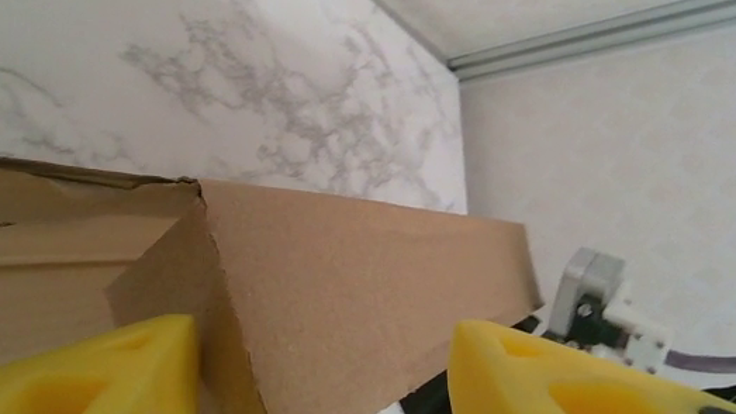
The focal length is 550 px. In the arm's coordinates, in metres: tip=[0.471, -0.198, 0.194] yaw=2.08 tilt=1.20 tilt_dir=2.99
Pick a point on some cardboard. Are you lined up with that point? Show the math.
Cardboard: at (325, 300)
Where the gripper would land, going straight down: (274, 346)
Offset right in the picture ≈ 0.022 m
Offset up in the picture ≈ 0.011 m
Picture right, in the arm's axes = (cos(yaw), sin(yaw)) = (cos(2.08), sin(2.08)) = (-0.487, 0.873)
Picture up, in the arm's axes = (-sin(yaw), cos(yaw)) = (-0.873, -0.487)
Move = offset right × picture right + offset up × picture up = 0.022 × (-0.487, 0.873) + 0.011 × (-0.873, -0.487) = (-0.020, 0.014) m
Target = tip + move = (0.471, -0.198) + (-0.020, 0.014) = (0.451, -0.184) m
Length of the move = √((-0.020)² + 0.014²) = 0.024 m
Lined up (within 0.02 m)? 0.024 ≥ 0.02, so no
